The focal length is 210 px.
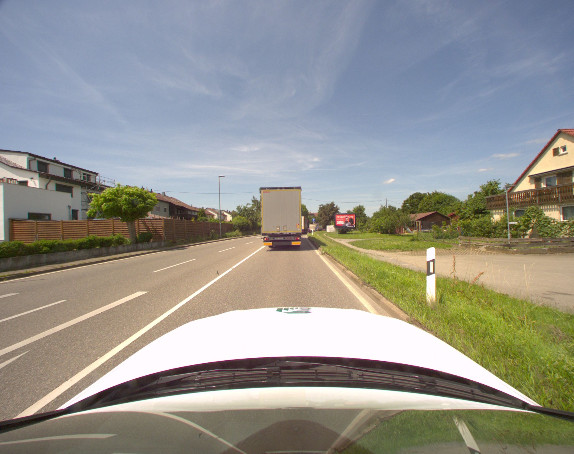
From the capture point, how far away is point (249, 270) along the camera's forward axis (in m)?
7.53

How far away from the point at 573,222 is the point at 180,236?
29943 millimetres

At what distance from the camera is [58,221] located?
19030 mm

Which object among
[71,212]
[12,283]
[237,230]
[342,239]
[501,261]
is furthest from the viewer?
[237,230]

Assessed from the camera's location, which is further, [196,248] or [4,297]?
[196,248]

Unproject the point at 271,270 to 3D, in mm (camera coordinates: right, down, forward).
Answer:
(-685, 1535, 7420)

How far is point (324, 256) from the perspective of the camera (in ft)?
35.6

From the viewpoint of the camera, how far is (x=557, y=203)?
16629mm

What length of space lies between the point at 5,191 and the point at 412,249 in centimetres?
3048

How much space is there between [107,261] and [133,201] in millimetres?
4973

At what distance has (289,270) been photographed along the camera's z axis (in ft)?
24.7

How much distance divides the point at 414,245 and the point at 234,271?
51.4ft

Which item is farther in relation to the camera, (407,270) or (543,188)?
(543,188)

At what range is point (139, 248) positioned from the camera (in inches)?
556

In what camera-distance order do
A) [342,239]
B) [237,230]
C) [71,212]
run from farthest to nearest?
[237,230]
[342,239]
[71,212]

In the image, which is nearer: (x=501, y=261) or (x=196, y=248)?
(x=501, y=261)

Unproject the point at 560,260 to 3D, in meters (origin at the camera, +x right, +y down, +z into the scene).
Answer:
(13.71, 1.72, 10.93)

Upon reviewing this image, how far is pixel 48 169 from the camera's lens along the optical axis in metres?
23.3

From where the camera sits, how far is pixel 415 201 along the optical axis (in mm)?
72510

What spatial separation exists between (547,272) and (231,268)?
1230 centimetres

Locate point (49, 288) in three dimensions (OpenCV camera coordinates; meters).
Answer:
(-6.46, 1.65, 5.75)

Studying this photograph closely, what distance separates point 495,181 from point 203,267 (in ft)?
113

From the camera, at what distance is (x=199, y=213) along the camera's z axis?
70492mm
